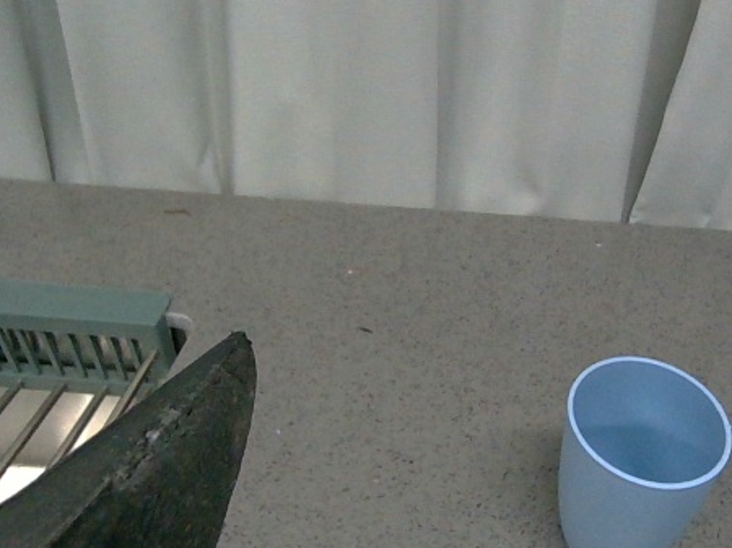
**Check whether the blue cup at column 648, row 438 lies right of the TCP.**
yes

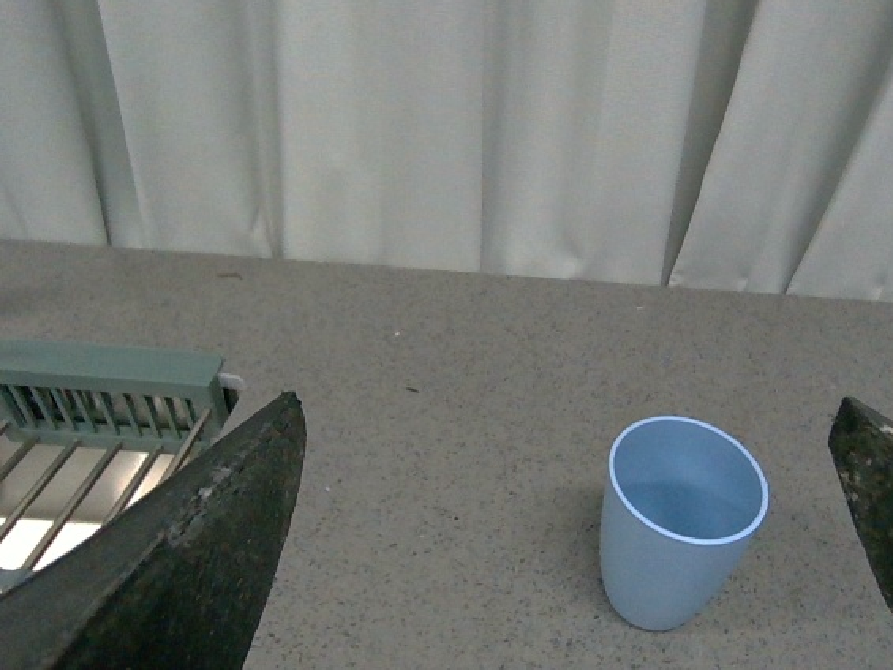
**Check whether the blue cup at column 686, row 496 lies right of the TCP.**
yes

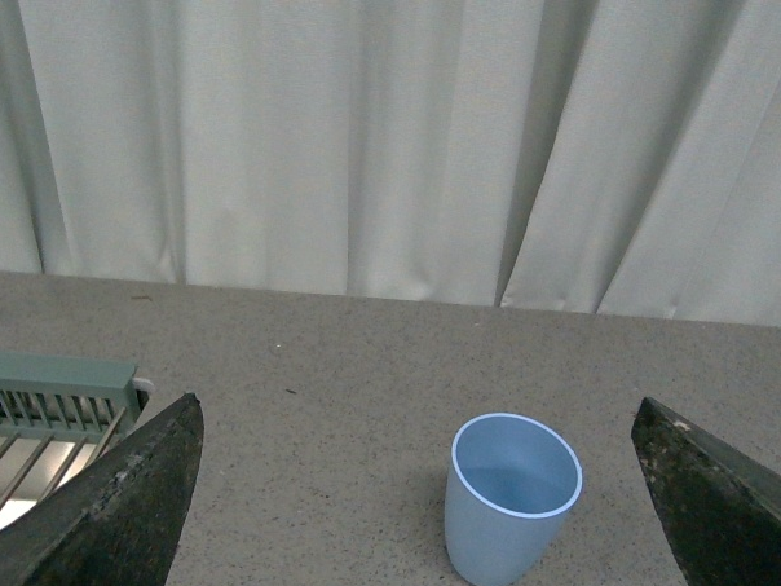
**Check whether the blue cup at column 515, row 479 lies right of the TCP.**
yes

